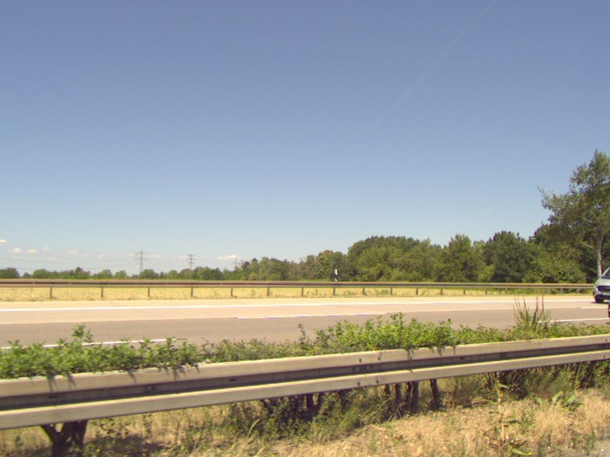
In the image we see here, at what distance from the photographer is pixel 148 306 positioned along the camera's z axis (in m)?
17.4

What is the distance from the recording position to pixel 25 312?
557 inches

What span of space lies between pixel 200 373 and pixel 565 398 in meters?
4.08

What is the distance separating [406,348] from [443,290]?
93.1ft

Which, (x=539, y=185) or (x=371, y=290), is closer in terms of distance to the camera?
(x=371, y=290)

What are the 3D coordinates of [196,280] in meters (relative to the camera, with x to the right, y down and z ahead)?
(-4.77, 2.18, 23.72)

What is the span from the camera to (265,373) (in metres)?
4.36

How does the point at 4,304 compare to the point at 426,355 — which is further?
the point at 4,304

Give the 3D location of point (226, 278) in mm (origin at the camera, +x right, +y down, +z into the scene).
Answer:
(-3554, 2158, 24583)

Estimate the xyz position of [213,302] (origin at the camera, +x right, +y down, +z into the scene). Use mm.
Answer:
(-3328, 2571, 19629)

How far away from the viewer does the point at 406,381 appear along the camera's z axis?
18.2 ft

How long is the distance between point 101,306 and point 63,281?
4.89 meters

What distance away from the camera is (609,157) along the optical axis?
48370mm

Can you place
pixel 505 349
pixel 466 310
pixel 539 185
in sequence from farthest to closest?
pixel 539 185
pixel 466 310
pixel 505 349

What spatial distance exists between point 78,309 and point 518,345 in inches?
506

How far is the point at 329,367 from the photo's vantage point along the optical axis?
15.5 ft

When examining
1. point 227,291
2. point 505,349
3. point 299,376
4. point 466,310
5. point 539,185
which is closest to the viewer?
point 299,376

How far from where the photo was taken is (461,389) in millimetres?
6220

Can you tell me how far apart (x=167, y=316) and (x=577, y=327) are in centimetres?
1005

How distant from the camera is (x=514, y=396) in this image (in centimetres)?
606

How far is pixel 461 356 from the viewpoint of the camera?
5.74 m

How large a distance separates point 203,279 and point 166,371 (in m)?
20.6

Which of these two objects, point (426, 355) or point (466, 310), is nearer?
point (426, 355)
